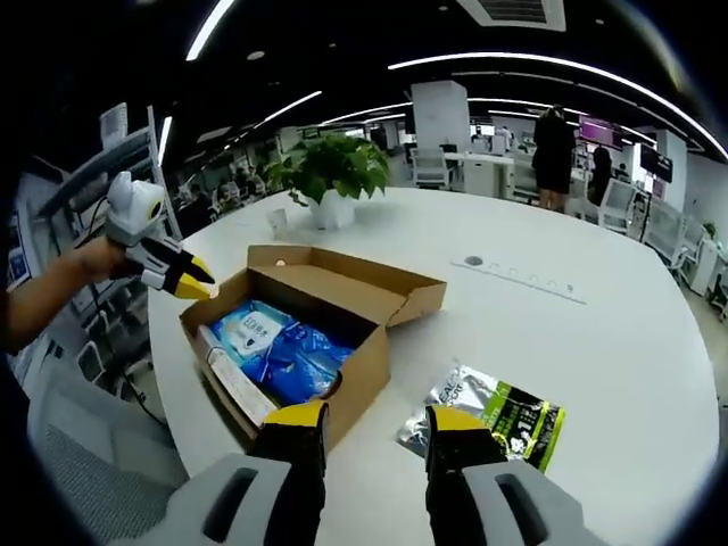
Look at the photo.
The z-distance from the camera to the spot at pixel (552, 404) is 198 millimeters.
A straight line from the spot at pixel (399, 216) to the spot at pixel (216, 340) would be 638 millimeters long.
The range from the camera to the spot at pixel (399, 216) is 751 millimeters.
The spot at pixel (216, 340) sits 297 millimeters from the camera.
Relative to the camera, the spot at pixel (370, 201) sits at a depth of 958 millimeters.
The spot at pixel (232, 404) is at a depth of 189 millimeters.
In this image, the depth of the spot at pixel (411, 280) is roughly 368 millimeters.
From the spot at pixel (232, 404) to the spot at pixel (411, 280) it is 295 millimeters.
